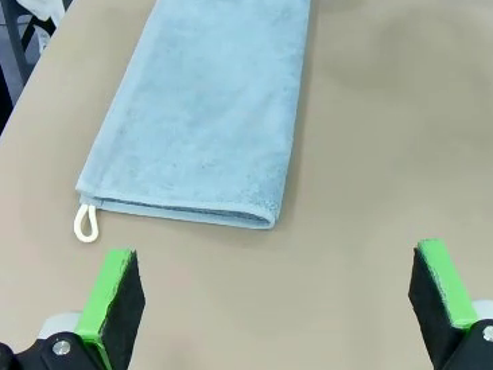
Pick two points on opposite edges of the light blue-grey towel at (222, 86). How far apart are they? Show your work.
Actual size ≈ 17.2 cm
Edges: (126, 74), (297, 97)
Size in the image = √((297 - 126)² + (97 - 74)²) = 173 px
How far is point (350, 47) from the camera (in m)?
0.510
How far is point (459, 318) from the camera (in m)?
0.099
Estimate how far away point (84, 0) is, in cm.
54.9
